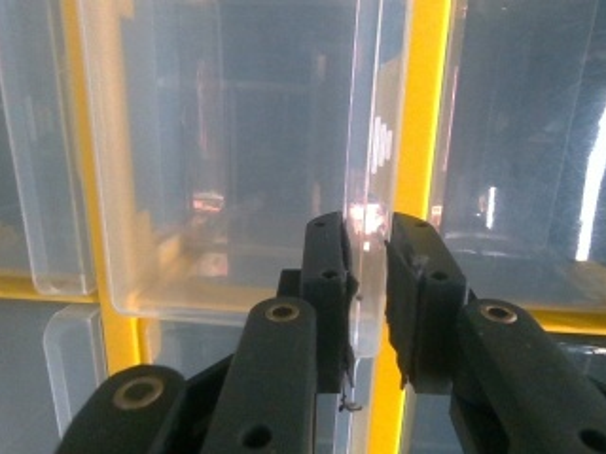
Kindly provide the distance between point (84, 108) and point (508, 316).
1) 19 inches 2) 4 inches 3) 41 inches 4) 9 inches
2)

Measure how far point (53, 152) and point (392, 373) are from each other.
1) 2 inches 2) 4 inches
2)

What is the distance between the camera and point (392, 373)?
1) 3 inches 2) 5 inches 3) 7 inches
2)

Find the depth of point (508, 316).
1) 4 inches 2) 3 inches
2)

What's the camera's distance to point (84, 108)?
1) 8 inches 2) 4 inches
2)

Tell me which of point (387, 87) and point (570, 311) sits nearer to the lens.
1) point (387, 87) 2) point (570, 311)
1)

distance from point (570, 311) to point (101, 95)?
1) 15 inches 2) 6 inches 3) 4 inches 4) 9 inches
2)

